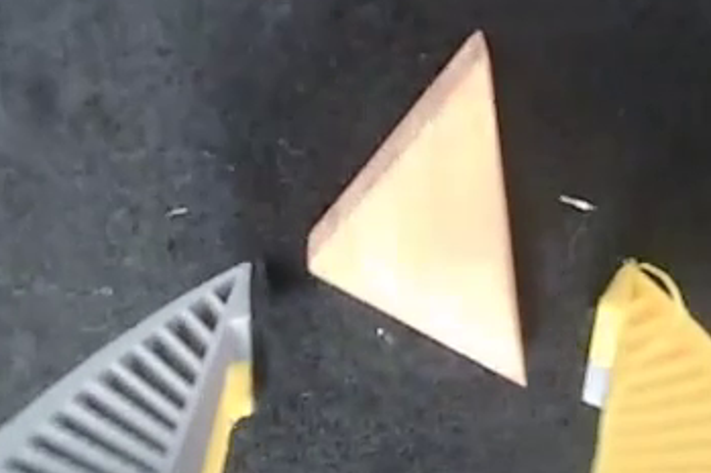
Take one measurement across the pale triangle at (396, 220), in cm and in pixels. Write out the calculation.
Physical size: about 2.3 cm
Opposite edges: (313, 230), (505, 208)
Size in pixels = sqrt((505 - 313)^2 + (230 - 208)^2) = 193 px
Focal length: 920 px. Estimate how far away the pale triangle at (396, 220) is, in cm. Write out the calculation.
Distance = focal length * physical size / size in pixels = 920 * 2.3 / 193 = 11.0 cm
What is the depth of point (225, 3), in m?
0.100
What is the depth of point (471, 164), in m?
0.106
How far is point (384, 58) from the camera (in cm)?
10.4
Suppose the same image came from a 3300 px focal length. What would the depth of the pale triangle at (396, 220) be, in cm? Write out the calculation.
Distance = focal length * physical size / size in pixels = 3300 * 2.3 / 193 = 39.3 cm
